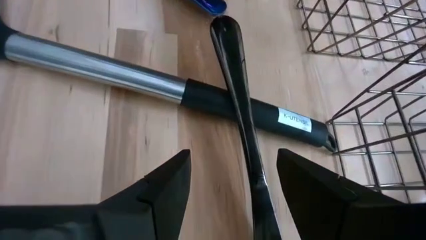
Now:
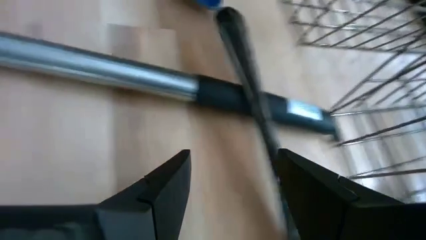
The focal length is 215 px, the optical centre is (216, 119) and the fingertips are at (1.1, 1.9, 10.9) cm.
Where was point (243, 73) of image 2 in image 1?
[231, 79]
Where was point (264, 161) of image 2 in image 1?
[245, 168]
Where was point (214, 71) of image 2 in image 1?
[209, 76]
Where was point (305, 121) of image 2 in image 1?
[294, 131]
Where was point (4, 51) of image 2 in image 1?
[25, 50]
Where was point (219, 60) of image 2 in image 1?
[215, 66]
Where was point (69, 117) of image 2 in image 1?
[71, 113]
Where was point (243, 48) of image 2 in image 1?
[237, 56]
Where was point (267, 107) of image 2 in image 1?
[251, 114]
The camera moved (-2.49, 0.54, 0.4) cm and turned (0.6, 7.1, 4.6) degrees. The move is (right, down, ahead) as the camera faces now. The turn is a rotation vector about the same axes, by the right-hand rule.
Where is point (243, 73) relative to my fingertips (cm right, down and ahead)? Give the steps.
Same point in image 1: (231, 79)
Lens distortion: small
Corrected for the turn = (231, 79) rotated by (-0.6, -7.1, -4.6) degrees = (201, 81)
Parallax in x = 201 - 243 = -42 px
Pixels from centre = 201 - 216 = -15 px
Depth = (focal length * move right - pixels from centre * move ahead) / parallax = (215 * (-2.49) - (-15) * 0.4) / (-42) = (-535.35 - (-6)) / (-42) = -529.35 / (-42) = 12.6 cm
Right of the camera = (x - centre x) * depth / focal length = (243 - 216) * 12.6 / 215 = 1.6 cm
Down from the camera = (y - centre y) * depth / focal length = (73 - 119) * 12.6 / 215 = -2.7 cm
From the fingertips = (right, down, depth) - fingertips = (1.6, -2.7, 12.6) - (1.1, 1.9, 10.9) = (0.5, -4.6, 1.7) cm
If I closed now, would that point be between the fingertips? no
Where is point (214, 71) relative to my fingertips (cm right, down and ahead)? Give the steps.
Same point in image 1: (209, 76)
Lens distortion: small
Corrected for the turn = (209, 76) rotated by (-0.6, -7.1, -4.6) degrees = (179, 80)
Parallax in x = 179 - 214 = -35 px
Pixels from centre = 179 - 216 = -37 px
Depth = (focal length * move right - pixels from centre * move ahead) / parallax = (215 * (-2.49) - (-37) * 0.4) / (-35) = (-535.35 - (-14.8)) / (-35) = -520.55 / (-35) = 14.9 cm
Right of the camera = (x - centre x) * depth / focal length = (214 - 216) * 14.9 / 215 = -0.1 cm
Down from the camera = (y - centre y) * depth / focal length = (71 - 119) * 14.9 / 215 = -3.3 cm
From the fingertips = (right, down, depth) - fingertips = (-0.1, -3.3, 14.9) - (1.1, 1.9, 10.9) = (-1.2, -5.2, 4.0) cm
If I closed now, would that point be between the fingertips? no
